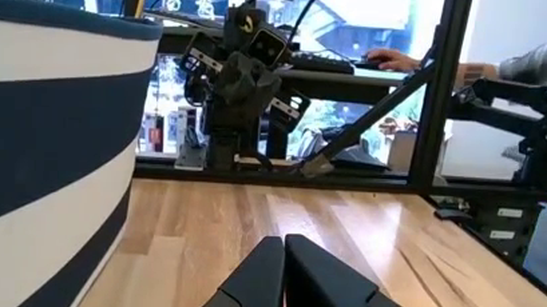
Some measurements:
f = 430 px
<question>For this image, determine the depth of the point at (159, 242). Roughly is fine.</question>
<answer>The depth of the point at (159, 242) is 55 cm.</answer>
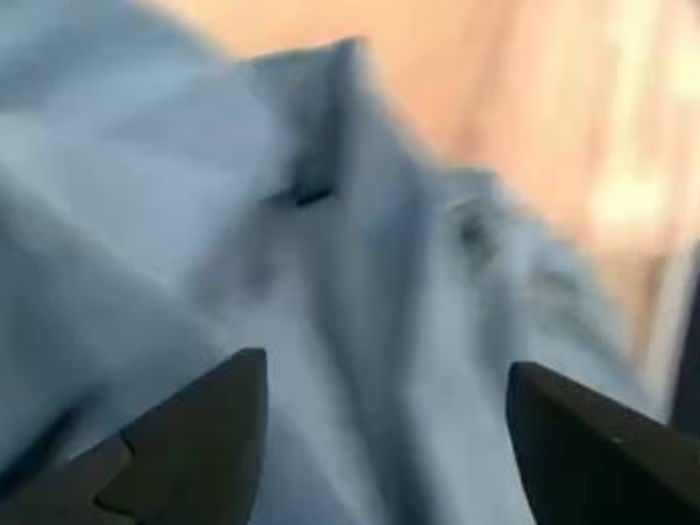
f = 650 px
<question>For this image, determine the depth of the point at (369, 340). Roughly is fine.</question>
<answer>The depth of the point at (369, 340) is 18 cm.</answer>
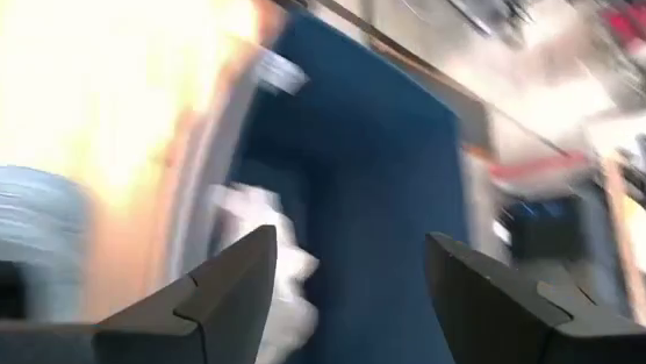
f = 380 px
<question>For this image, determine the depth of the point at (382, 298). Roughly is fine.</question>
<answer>The depth of the point at (382, 298) is 46 cm.</answer>
